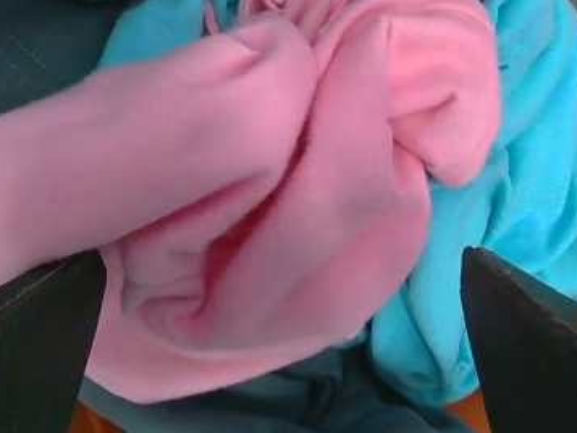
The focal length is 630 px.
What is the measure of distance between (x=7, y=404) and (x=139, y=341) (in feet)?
0.18

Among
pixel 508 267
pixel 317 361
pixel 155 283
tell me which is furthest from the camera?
pixel 317 361

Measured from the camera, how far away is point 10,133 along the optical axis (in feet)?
0.41

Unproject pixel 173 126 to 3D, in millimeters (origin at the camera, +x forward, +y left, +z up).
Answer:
(128, 23, 18)

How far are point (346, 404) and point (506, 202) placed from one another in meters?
0.09

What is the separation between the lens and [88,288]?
141mm

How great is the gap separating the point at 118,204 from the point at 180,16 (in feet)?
0.23

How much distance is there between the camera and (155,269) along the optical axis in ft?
0.47

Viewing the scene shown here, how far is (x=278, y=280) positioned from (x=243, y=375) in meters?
0.04

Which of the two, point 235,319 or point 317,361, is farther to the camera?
point 317,361

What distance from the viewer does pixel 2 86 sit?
0.15 meters

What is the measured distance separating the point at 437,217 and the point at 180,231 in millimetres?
80

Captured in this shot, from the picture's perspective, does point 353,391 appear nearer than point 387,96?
No

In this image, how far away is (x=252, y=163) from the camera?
5.34 inches

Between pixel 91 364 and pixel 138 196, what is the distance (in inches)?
2.30

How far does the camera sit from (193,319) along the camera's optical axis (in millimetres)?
156

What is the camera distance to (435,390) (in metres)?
0.21

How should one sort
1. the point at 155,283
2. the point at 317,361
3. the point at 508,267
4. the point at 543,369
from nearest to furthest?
the point at 543,369
the point at 508,267
the point at 155,283
the point at 317,361

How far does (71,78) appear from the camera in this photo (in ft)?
0.56

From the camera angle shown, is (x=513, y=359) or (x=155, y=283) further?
(x=155, y=283)

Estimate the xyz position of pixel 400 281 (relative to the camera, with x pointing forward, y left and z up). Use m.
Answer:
(0.166, -0.029, -0.017)

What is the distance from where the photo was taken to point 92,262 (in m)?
0.15

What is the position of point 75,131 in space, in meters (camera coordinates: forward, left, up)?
(0.126, 0.043, 0.017)
